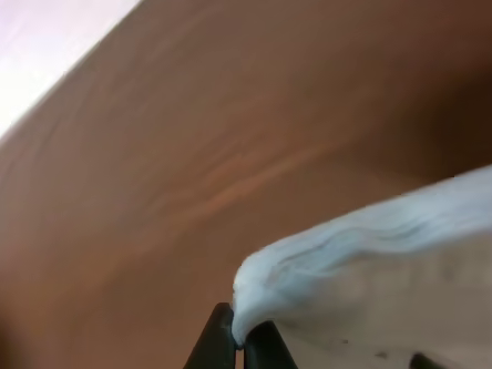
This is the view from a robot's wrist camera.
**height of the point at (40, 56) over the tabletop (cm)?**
4.5 cm.

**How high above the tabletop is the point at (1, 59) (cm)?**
8.1 cm.

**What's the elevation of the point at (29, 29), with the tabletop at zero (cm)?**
7.9 cm.

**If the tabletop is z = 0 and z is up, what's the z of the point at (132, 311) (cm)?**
0.0 cm.

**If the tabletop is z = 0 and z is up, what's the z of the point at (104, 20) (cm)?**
1.6 cm.

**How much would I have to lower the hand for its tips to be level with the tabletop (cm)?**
18.9 cm.

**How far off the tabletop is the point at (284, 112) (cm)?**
0.0 cm.

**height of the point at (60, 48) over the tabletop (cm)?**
3.4 cm.

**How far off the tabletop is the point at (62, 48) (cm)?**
3.1 cm.

